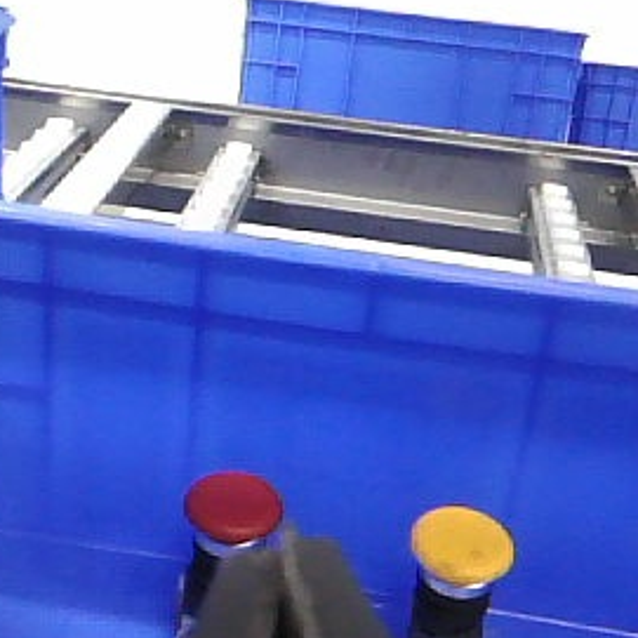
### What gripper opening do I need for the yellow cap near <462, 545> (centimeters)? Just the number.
3.7

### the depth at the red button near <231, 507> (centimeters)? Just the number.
43.3

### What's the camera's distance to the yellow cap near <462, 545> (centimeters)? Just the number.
42.2

